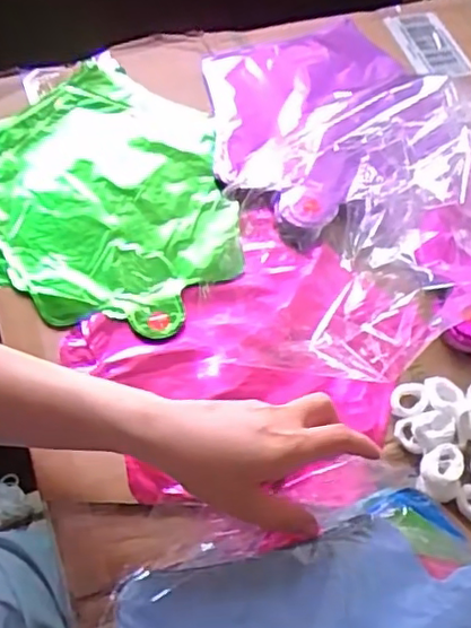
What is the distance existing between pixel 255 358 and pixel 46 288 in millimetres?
173

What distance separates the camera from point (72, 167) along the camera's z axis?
608 mm

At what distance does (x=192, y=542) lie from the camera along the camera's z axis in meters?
0.440

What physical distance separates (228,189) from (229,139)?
2.13 inches

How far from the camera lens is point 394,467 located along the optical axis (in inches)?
18.59

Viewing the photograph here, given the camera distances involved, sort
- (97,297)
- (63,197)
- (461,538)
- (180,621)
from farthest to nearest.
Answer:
(63,197) → (97,297) → (461,538) → (180,621)

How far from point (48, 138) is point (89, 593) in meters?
0.399

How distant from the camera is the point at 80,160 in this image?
24.20 inches

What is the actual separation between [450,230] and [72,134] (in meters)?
0.342

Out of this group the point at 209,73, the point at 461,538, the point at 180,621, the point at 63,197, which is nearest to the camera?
the point at 180,621

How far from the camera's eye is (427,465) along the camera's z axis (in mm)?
465

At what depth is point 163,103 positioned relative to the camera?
655 millimetres

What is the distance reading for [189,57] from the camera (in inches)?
28.73

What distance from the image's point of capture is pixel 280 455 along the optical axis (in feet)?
1.268

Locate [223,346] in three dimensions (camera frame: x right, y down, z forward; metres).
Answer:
(-0.009, 0.025, 0.521)

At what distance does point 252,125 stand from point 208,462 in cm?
35.1

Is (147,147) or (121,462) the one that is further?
(147,147)

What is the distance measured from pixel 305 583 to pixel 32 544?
11.59 inches

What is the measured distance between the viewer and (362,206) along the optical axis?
566mm

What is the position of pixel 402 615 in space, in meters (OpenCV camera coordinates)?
(0.094, 0.170, 0.375)

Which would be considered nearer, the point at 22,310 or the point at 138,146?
the point at 22,310

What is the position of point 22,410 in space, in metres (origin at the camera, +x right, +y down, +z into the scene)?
(-0.123, 0.056, 0.392)

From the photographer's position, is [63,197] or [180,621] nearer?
[180,621]
